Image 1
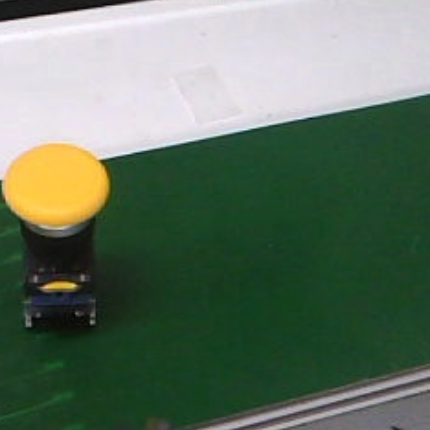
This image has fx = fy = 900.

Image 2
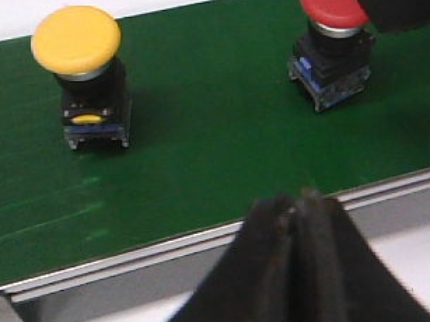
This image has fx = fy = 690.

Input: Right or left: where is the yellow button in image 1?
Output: Left
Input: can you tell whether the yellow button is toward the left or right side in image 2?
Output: Left
